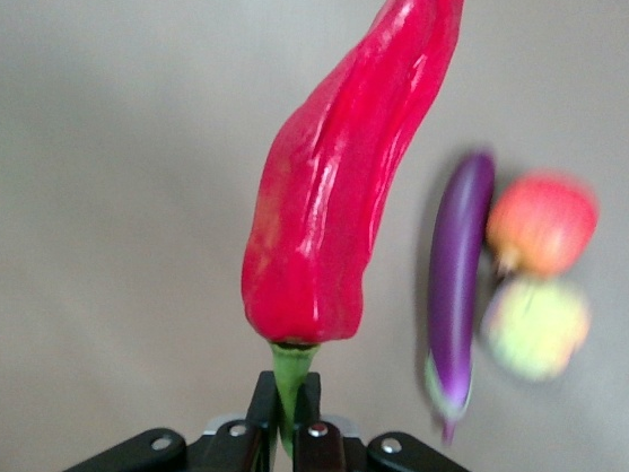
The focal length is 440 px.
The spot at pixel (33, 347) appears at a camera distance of 16.9 in.
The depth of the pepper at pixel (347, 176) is 4.5 in.
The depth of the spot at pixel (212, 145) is 15.9 in.
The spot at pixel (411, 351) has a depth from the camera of 15.2 in.
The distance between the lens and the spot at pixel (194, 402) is 16.2 in.
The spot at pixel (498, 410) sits 14.9 in from the camera.
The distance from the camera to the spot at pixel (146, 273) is 16.3 in.
